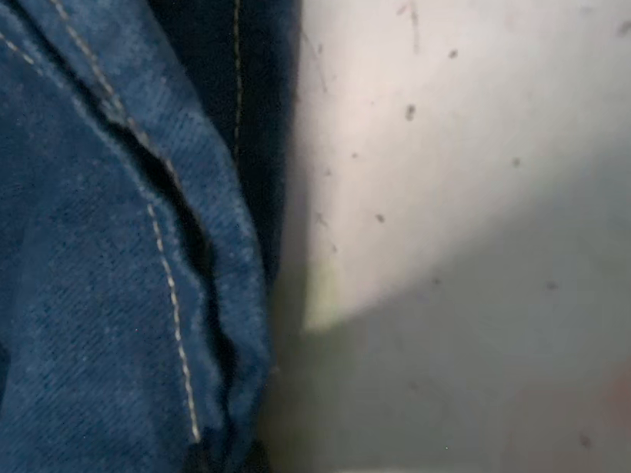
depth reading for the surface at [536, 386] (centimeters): 7.6
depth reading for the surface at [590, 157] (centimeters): 7.2
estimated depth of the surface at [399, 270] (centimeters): 8.6
